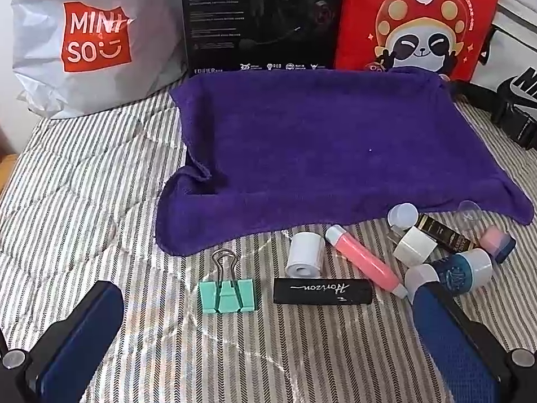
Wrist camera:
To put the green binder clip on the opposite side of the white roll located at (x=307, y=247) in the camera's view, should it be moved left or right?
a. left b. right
b
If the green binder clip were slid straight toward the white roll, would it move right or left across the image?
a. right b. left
a
